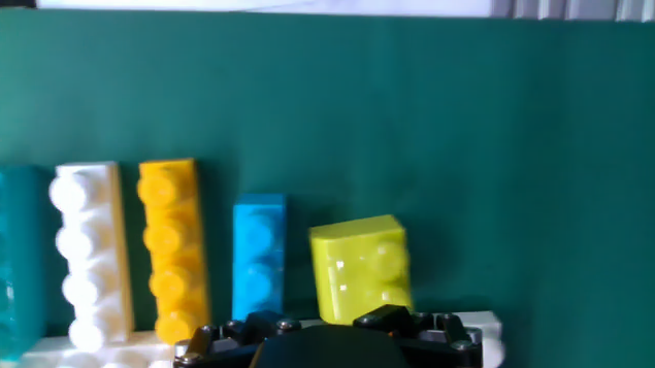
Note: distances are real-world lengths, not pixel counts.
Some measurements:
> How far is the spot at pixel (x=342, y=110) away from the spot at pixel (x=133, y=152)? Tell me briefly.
It's about 0.146 metres.
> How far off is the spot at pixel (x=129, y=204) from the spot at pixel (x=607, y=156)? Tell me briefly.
It's about 0.350 metres.
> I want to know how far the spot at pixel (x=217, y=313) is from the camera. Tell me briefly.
The depth is 0.352 metres.
